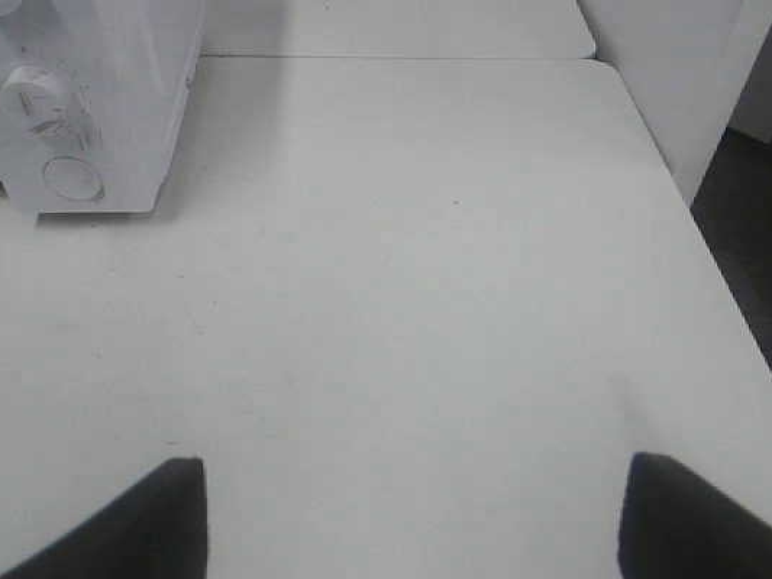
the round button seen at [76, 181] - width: 4 centimeters
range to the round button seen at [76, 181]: 49 centimeters
